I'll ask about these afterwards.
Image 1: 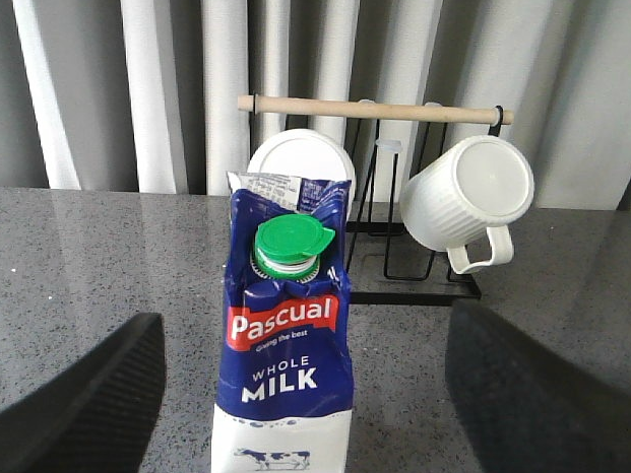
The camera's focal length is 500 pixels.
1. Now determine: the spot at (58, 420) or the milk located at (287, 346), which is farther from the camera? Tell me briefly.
The milk located at (287, 346) is the more distant one.
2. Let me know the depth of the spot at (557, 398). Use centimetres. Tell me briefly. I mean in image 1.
Estimated at 7.2 centimetres.
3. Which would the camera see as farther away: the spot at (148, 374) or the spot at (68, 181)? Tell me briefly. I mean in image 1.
The spot at (68, 181) lies farther out.
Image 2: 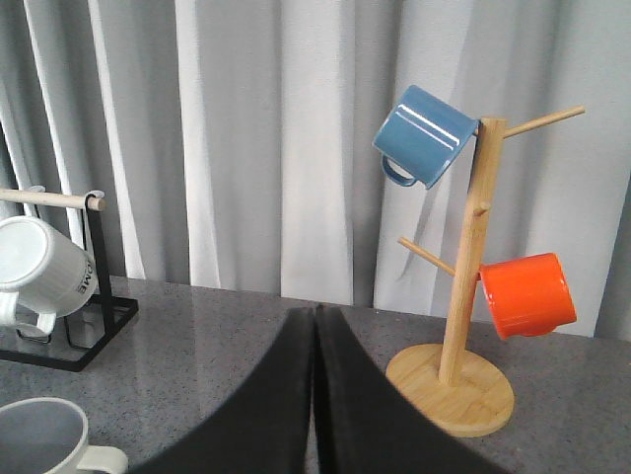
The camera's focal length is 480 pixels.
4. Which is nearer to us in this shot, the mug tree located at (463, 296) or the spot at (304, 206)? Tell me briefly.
Looks like the mug tree located at (463, 296).
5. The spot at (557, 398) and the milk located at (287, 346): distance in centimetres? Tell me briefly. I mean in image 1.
About 16.3 centimetres apart.
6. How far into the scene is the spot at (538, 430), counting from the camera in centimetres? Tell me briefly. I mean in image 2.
The depth is 47.5 centimetres.
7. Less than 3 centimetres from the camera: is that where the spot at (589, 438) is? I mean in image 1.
no
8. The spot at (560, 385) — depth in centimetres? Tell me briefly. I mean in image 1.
It's about 7.6 centimetres away.
